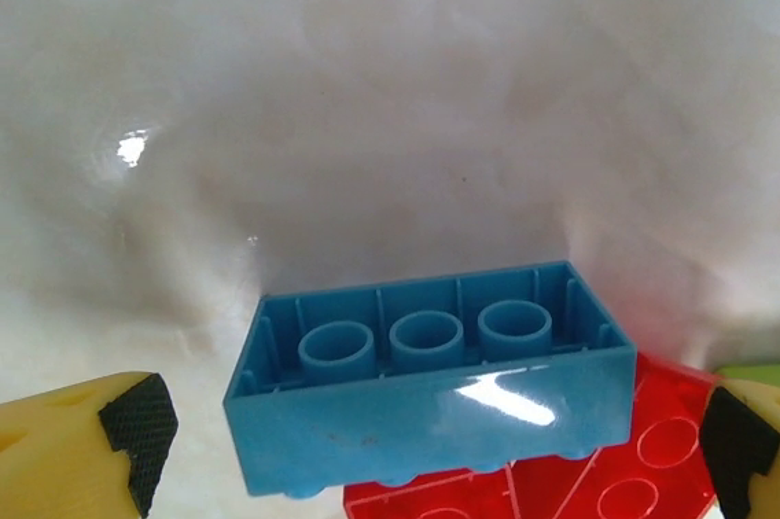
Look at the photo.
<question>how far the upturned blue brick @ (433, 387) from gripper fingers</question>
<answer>12 mm.</answer>
